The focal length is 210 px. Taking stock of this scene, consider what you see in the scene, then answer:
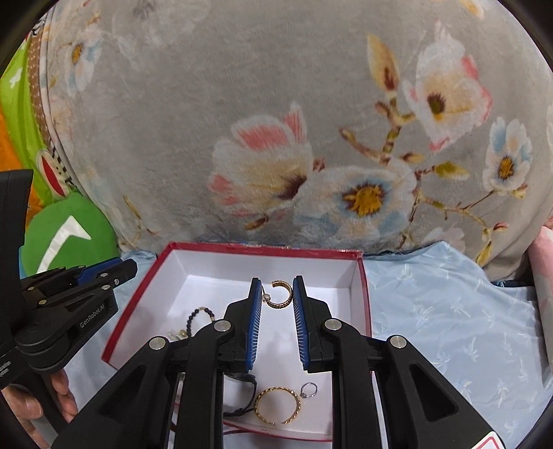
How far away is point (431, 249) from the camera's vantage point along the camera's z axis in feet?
1.184

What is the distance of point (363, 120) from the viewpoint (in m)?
0.244

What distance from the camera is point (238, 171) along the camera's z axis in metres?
0.321

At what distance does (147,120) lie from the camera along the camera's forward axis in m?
0.268

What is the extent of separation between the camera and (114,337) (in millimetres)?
210

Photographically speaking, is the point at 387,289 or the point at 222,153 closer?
the point at 222,153

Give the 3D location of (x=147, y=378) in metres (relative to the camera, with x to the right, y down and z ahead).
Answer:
(-0.040, 0.045, 0.045)

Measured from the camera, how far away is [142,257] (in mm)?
499

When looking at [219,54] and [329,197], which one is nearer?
[219,54]

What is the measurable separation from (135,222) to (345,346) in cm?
52.9

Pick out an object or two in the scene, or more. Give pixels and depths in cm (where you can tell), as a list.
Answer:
- gold hoop earring [280, 295]
- small silver ring [308, 389]
- dark watch [247, 380]: 22.2 cm
- light blue sheet [449, 328]: 25.2 cm
- gold bangle [278, 404]

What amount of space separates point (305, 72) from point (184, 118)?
184mm

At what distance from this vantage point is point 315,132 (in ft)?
0.878

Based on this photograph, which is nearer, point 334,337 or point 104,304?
point 334,337

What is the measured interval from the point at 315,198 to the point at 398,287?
0.215 metres

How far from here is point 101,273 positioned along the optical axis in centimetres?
12.7

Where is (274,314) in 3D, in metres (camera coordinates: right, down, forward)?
(-0.006, 0.132, 0.326)

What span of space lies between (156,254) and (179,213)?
18.4 centimetres
